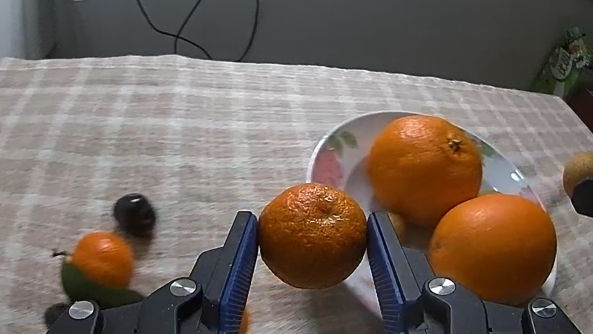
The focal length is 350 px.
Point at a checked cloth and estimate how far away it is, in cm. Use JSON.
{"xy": [149, 122], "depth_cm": 24.2}
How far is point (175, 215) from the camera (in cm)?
19.2
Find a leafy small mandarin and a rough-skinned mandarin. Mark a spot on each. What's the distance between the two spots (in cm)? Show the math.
Leafy small mandarin: pixel (102, 259), depth ≈ 13.2 cm
Rough-skinned mandarin: pixel (312, 236), depth ≈ 10.7 cm
Difference in the image plane ≈ 10.0 cm
Depth difference = 13.2 - 10.7 = 2.5 cm
Straight-line distance = sqrt(difference in the image plane^2 + depth difference^2) = sqrt(10.0^2 + 2.5^2) = 10.3 cm
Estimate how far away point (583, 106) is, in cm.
75.1
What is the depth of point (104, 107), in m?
0.24
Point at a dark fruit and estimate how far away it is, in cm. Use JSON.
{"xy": [135, 215], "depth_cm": 16.8}
